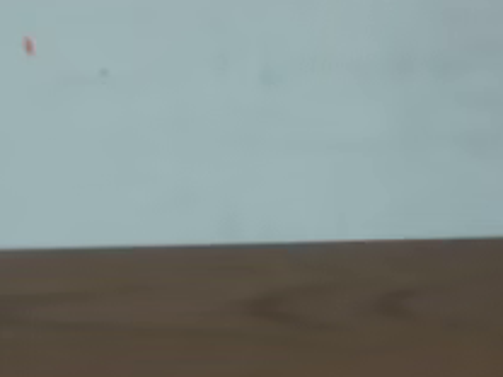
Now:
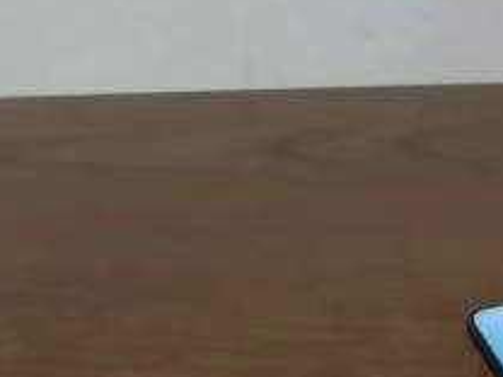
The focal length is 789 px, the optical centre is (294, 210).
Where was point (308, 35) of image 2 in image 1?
[289, 191]
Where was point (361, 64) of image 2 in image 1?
[340, 218]
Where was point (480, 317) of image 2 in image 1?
out of view
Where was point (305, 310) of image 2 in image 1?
out of view
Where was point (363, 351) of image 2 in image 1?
out of view
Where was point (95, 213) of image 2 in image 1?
out of view
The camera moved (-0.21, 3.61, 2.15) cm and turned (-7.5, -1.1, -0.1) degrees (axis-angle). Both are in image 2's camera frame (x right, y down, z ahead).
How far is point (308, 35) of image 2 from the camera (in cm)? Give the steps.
Same point in image 1: (289, 191)
Lens distortion: small
Corrected for the turn = (289, 191) rotated by (7.5, 1.1, 0.1) degrees = (304, 87)
Parallax in y = 87 - 35 = 52 px
Pixels from centre = 87 - 210 = -123 px
Depth = (focal length * move down - pixels from centre * move ahead) / parallax = (789 * 3.61 - (-123) * 2.15) / 52 = (2848.29 - (-264.45)) / 52 = 3112.74 / 52 = 59.9 cm
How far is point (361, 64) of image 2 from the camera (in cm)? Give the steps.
Same point in image 1: (340, 218)
Lens distortion: small
Corrected for the turn = (340, 218) rotated by (7.5, 1.1, 0.1) degrees = (356, 114)
Parallax in y = 114 - 64 = 50 px
Pixels from centre = 114 - 210 = -96 px
Depth = (focal length * move down - pixels from centre * move ahead) / parallax = (789 * 3.61 - (-96) * 2.15) / 50 = (2848.29 - (-206.4)) / 50 = 3054.69 / 50 = 61.1 cm
